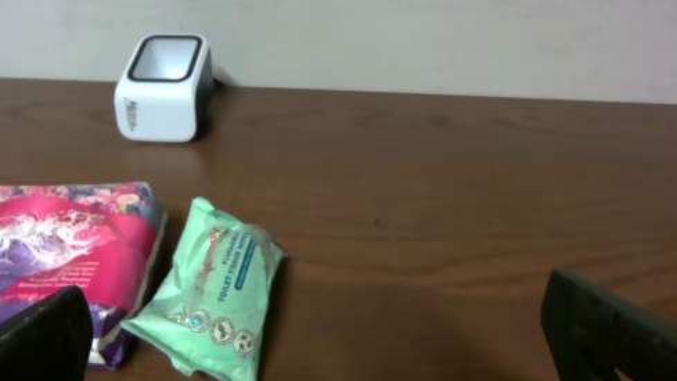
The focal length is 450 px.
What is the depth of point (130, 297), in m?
0.25
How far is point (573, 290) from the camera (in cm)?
8.5
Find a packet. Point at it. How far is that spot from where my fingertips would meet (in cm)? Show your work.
Where the fingertips would meet: at (305, 321), depth ~ 9.5 cm
Packet: at (201, 319), depth ~ 24.3 cm
Ahead = object depth - fingertip depth = 24.3 - 9.5 = 14.8 cm
Right of the fingertips ~ -5.7 cm
Down from the fingertips ~ 5.4 cm
Total distance = sqrt(ahead**2 + right**2 + down**2) = sqrt(14.8**2 + (-5.7)**2 + 5.4**2) = 16.8 cm
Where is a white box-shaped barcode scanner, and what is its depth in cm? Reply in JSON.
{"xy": [166, 82], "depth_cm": 46.4}
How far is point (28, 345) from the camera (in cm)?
7.5
